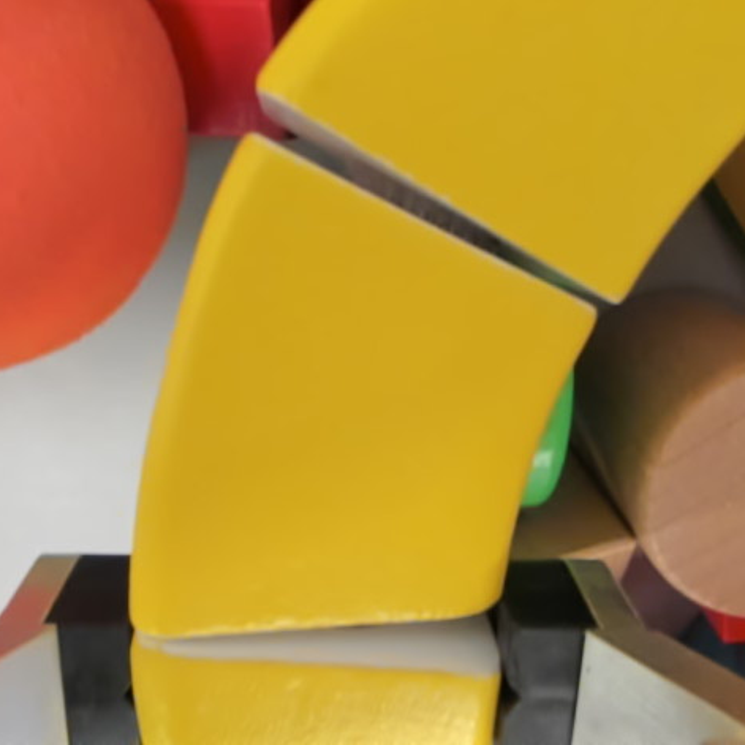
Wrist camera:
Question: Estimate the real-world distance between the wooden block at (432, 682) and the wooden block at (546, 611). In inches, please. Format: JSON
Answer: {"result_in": 0.6}

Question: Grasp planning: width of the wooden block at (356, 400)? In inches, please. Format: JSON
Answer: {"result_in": 1.5}

